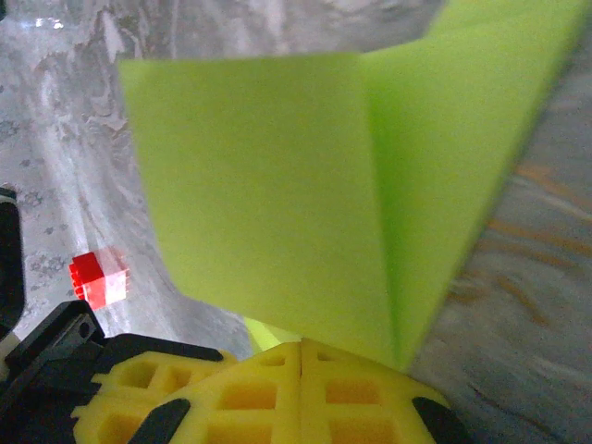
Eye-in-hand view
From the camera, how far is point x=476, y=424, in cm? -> Its depth is about 6 cm.
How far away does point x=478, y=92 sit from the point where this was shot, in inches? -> 2 in from the camera.
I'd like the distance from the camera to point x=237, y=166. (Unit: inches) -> Point x=237, y=166 sits about 3 in away.
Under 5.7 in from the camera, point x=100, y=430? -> yes
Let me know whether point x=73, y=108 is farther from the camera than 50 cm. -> no
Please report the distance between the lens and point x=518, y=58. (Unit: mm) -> About 42 mm.
